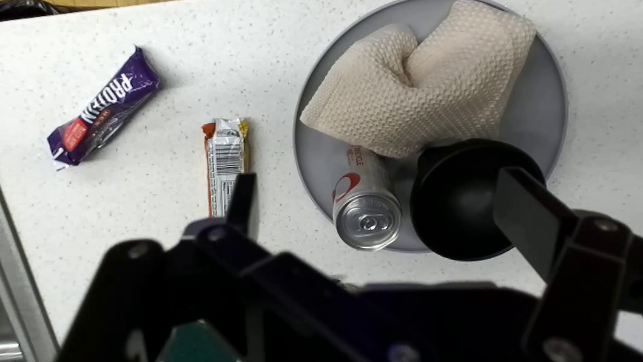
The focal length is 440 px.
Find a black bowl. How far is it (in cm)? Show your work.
Pixel: (466, 204)
Opposite edges: (441, 255), (496, 140)
Apparent size = sqrt((496 - 441)^2 + (255 - 140)^2) = 127 px
Actual size: about 11.9 cm
Depth = focal length * actual size / apparent size = 440 * 11.9 / 127 = 41.2 cm
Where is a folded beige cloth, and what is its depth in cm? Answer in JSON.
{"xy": [430, 82], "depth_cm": 37.5}
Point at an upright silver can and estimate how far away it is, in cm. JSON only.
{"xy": [367, 215], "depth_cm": 37.1}
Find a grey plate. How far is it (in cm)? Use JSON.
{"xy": [539, 89], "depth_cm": 43.1}
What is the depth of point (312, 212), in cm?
47.9
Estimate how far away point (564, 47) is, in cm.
42.4
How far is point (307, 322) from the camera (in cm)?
8.0
